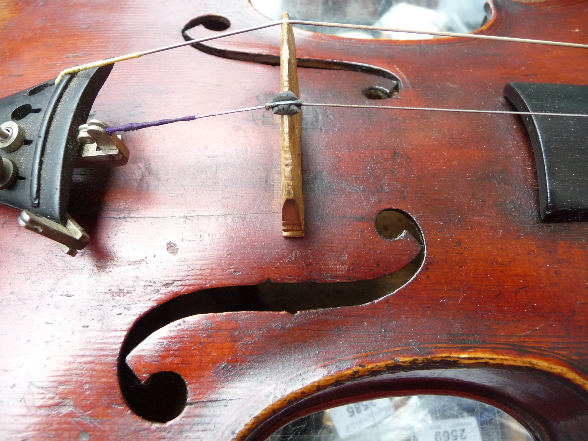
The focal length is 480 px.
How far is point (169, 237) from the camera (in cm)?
8.5
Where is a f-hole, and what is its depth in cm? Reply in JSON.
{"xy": [254, 298], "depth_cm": 10.1}
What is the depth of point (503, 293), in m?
0.084
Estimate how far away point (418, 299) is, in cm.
8.3
